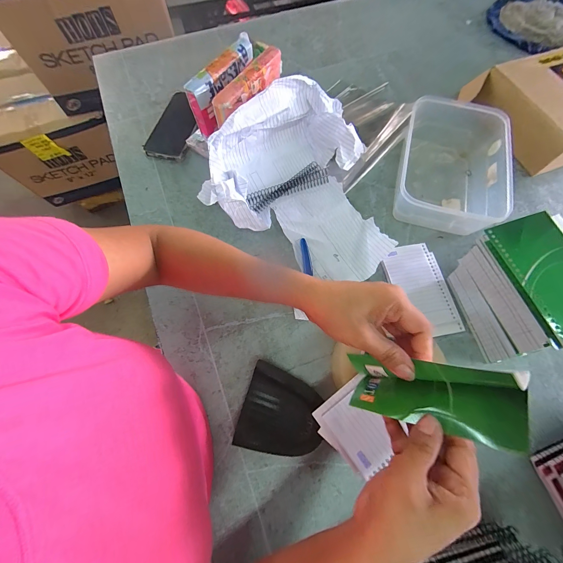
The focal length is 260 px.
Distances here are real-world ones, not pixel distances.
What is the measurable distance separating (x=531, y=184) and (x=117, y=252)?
69.0cm

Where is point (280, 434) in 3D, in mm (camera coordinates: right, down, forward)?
(-1, 187, 321)

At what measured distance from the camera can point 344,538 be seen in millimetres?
203

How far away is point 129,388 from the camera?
0.206 metres

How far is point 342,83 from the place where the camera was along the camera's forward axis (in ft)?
1.950

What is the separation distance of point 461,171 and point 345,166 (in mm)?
230

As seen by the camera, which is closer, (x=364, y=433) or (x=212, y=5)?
(x=364, y=433)

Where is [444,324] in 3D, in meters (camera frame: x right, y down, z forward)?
(0.239, 0.063, 0.386)

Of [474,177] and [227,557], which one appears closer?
[227,557]

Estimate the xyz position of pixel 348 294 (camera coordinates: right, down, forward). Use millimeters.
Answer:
(56, 11, 223)

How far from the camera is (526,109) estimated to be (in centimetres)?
47.6

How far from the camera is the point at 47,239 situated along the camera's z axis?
0.201 m

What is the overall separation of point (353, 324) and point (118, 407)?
7.42 inches

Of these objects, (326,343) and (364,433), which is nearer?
(364,433)

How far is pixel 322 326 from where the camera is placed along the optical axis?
22.8 centimetres

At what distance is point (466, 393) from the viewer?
0.690ft

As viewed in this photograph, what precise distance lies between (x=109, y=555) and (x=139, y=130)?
628 millimetres

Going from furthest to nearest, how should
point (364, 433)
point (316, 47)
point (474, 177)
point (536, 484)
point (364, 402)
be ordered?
point (316, 47) > point (474, 177) > point (536, 484) > point (364, 433) > point (364, 402)

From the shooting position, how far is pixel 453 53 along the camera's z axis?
26.06 inches

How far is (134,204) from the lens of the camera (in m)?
0.466

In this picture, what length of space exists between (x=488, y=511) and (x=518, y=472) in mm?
68

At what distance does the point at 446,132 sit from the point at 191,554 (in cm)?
69.1

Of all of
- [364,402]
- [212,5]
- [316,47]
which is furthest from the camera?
[212,5]
